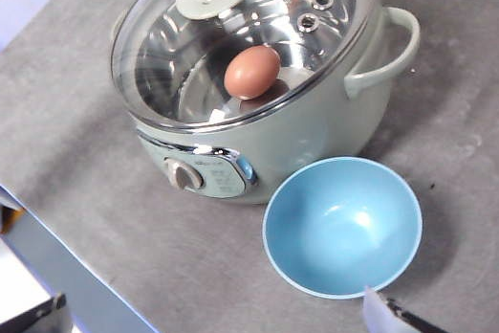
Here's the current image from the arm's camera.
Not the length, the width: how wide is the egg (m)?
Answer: 0.058 metres
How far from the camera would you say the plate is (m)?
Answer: 0.388 metres
